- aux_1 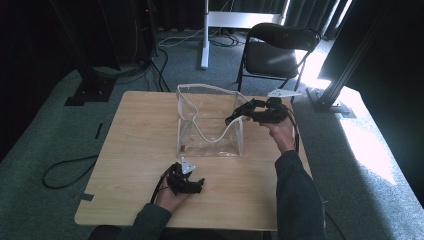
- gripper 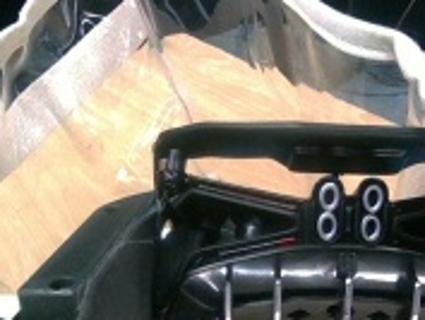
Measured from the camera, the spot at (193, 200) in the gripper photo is ten centimetres away.
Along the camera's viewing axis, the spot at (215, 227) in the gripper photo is ten centimetres out.
